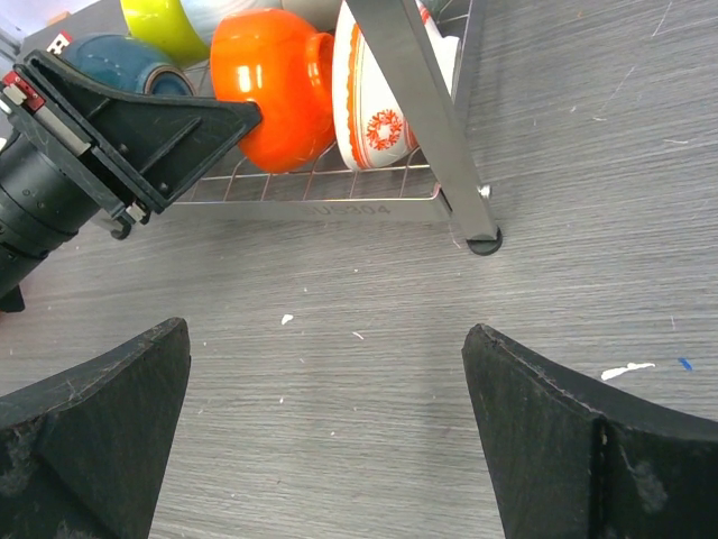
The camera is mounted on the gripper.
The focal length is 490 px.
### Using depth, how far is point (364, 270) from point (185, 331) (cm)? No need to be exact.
23 cm.

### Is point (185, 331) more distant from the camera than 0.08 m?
Yep.

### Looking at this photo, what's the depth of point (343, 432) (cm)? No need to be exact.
33 cm.

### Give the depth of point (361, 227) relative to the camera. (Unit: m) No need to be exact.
0.38 m.

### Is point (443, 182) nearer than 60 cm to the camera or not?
Yep.

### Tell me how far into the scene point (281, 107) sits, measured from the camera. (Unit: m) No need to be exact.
0.30 m.

